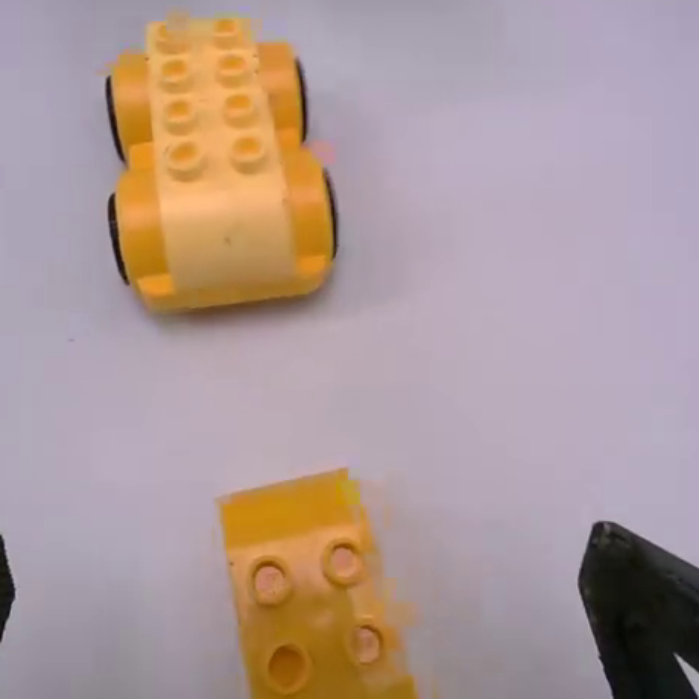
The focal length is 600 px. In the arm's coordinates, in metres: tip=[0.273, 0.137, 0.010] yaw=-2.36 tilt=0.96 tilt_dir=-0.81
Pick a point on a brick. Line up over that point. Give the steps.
Brick: pixel (315, 584)
Spot straight below the gripper: (290, 579)
Gap right in the picture ≈ 0.005 m
Gap up in the picture ≈ -0.001 m
Picture right, in the arm's axes = (cos(yaw), sin(yaw)) = (cos(-2.36), sin(-2.36)) = (-0.710, -0.704)
Picture up, in the arm's axes = (-sin(yaw), cos(yaw)) = (0.704, -0.710)
Move = gap right * picture right + gap up * picture up = 0.005 * (-0.710, -0.704) + (-0.001) * (0.704, -0.710) = (-0.004, -0.003) m
New position = tip + move = (0.273, 0.137) + (-0.004, -0.003) = (0.269, 0.134) m
Distance to move = sqrt((-0.004)^2 + (-0.003)^2) = 0.005 m
Already lined up (within 0.02 m)? 0.005 < 0.02, so yes
